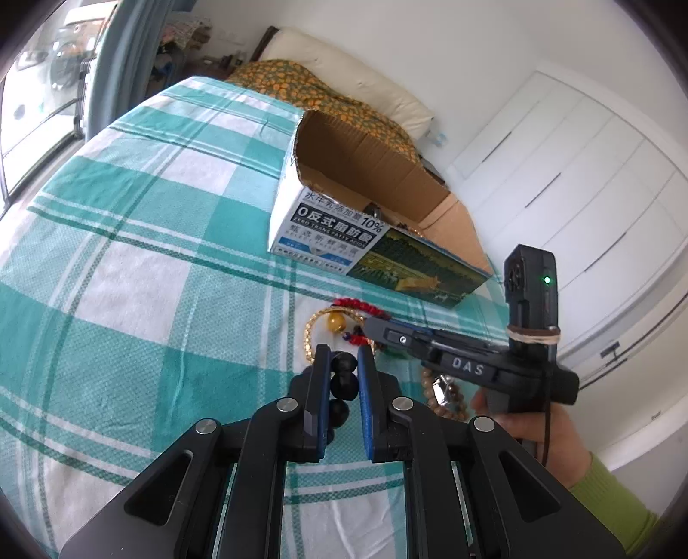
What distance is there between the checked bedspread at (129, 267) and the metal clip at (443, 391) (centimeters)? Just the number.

30.1

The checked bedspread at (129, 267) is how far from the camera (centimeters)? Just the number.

15.5

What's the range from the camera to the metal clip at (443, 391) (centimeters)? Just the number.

23.6

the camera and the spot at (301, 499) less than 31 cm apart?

Yes.

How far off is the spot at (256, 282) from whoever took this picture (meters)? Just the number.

0.217

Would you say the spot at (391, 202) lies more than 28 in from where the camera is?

No.

